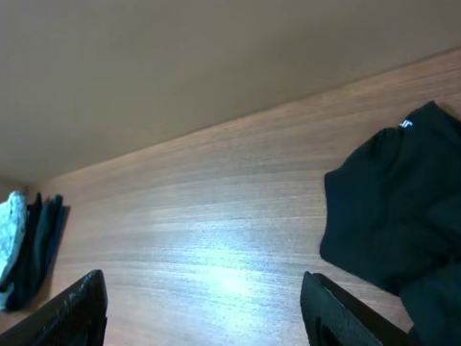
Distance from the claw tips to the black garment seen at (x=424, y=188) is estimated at 26.0 cm.
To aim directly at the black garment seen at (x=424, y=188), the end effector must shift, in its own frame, down.
